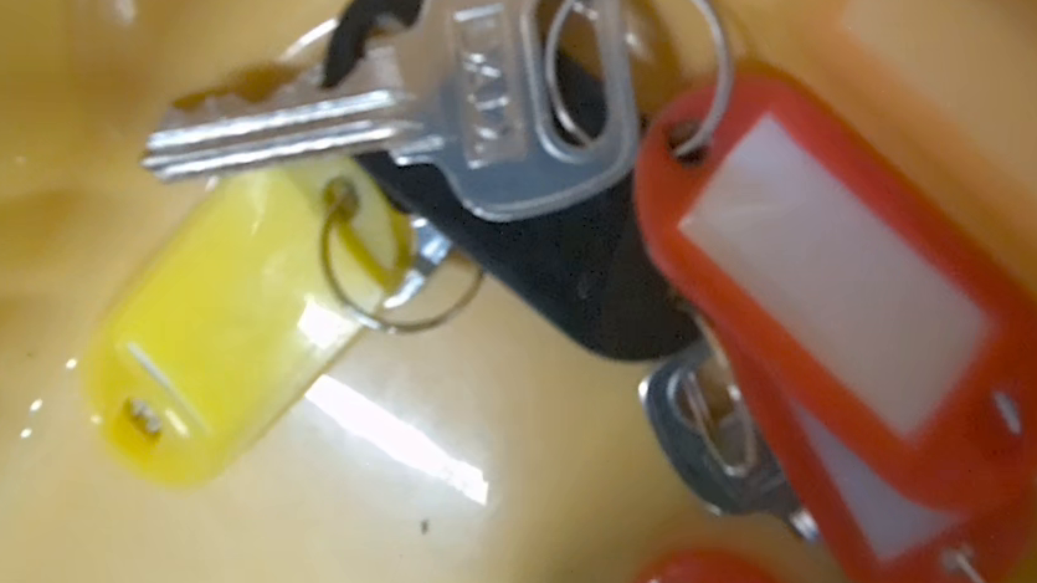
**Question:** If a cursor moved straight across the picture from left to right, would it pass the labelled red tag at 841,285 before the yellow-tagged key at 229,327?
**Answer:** no

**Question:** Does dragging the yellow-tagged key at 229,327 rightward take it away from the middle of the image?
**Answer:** no

